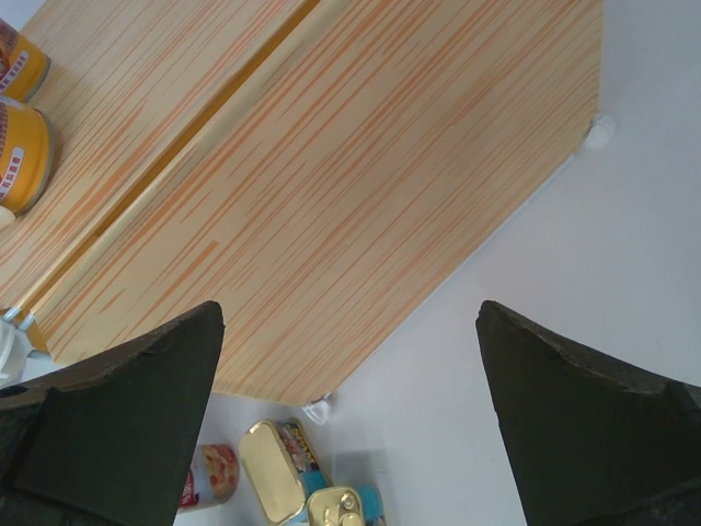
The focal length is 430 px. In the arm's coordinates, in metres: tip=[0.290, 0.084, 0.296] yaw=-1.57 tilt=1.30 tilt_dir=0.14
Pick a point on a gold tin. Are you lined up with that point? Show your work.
Gold tin: pixel (27, 145)
Going straight down, the gripper lands at: (489, 384)
Gap right in the picture ~ -0.167 m
Gap up in the picture ~ 0.099 m
Picture right, in the arm's axes = (cos(yaw), sin(yaw)) = (cos(-1.57), sin(-1.57)) = (0.001, -1.000)
Picture up, in the arm's axes = (-sin(yaw), cos(yaw)) = (1.000, 0.001)
Move = gap right * picture right + gap up * picture up = -0.167 * (0.001, -1.000) + 0.099 * (1.000, 0.001) = (0.099, 0.167) m
New position = tip + move = (0.290, 0.084) + (0.099, 0.167) = (0.389, 0.251) m
Length of the move = sqrt(0.099**2 + 0.167**2) = 0.194 m
Lined up (within 0.02 m)? 0.194 >= 0.02, so no
